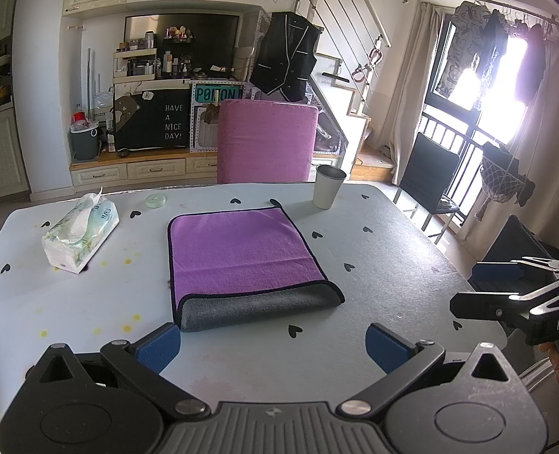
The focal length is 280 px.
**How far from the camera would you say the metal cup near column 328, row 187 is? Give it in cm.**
It's about 72.8 cm away.

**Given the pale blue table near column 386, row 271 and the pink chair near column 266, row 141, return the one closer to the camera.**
The pale blue table is closest.

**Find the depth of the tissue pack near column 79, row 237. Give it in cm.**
Depth: 43.5 cm.

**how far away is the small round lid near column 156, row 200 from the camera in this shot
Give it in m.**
That's 0.666 m.

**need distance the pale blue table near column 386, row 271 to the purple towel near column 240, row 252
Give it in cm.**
About 33.1 cm apart.

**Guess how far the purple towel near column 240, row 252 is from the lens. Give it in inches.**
Estimated at 22.3 in.

